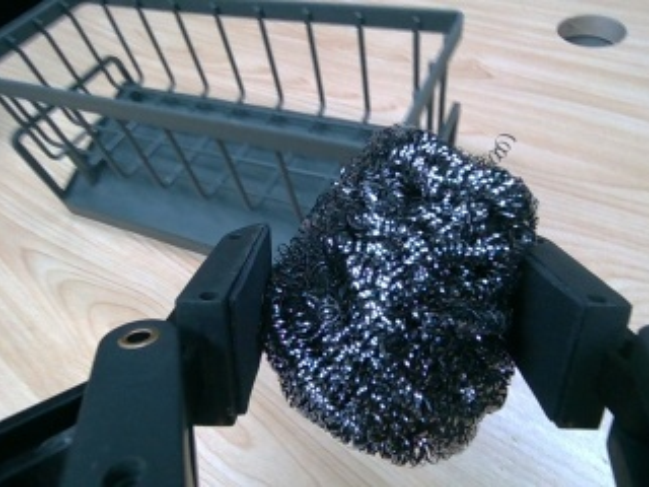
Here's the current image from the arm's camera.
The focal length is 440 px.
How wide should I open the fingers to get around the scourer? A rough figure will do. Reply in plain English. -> 5 centimeters
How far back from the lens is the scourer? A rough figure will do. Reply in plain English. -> Close to 8 centimeters.
